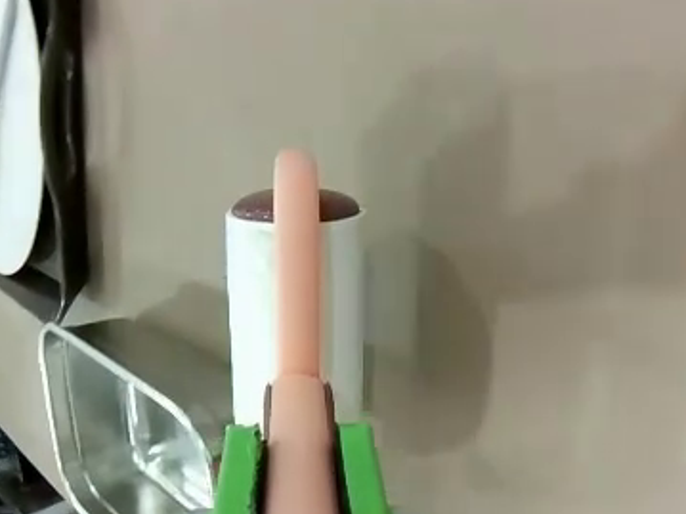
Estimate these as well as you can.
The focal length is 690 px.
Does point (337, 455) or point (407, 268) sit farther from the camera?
point (407, 268)
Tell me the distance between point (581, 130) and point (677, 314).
59 mm
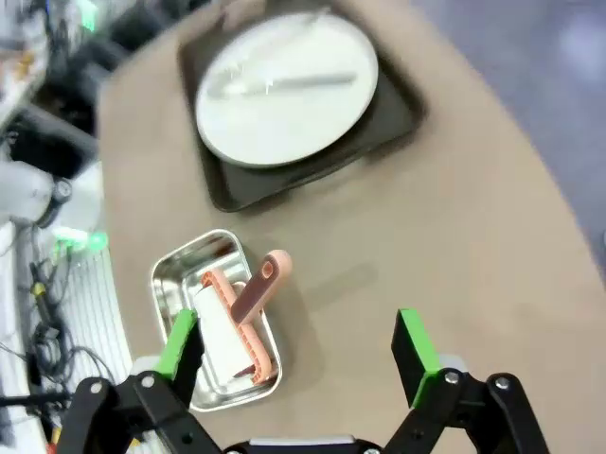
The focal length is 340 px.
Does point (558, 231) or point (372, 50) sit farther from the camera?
point (372, 50)
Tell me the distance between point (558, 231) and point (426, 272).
161 mm
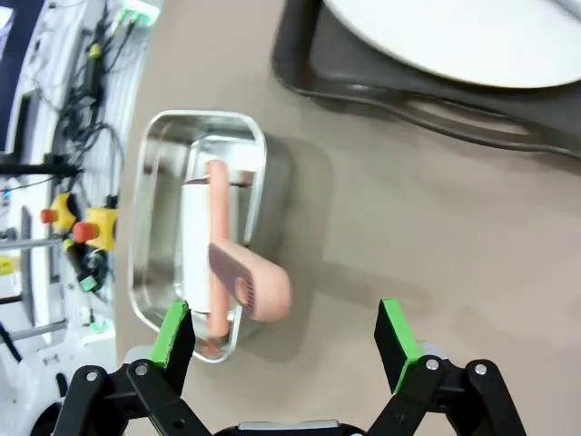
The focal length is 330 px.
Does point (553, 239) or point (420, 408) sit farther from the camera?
point (553, 239)
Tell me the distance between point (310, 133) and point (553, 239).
189 mm
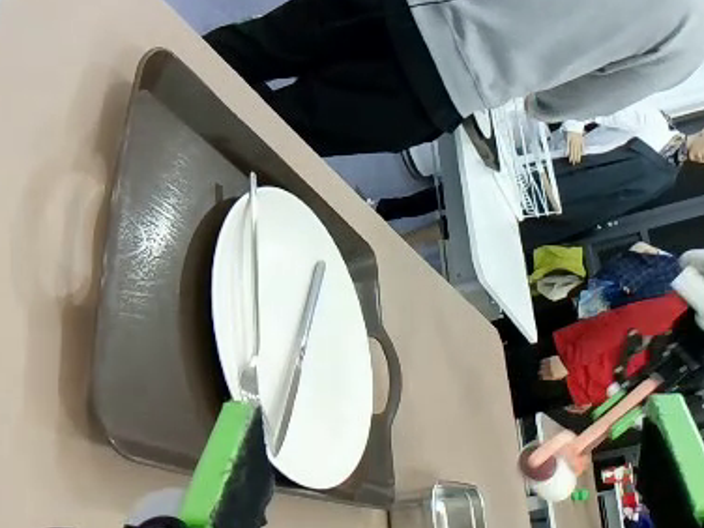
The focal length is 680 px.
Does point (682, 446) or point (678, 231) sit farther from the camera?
point (678, 231)
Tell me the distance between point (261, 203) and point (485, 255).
987 mm
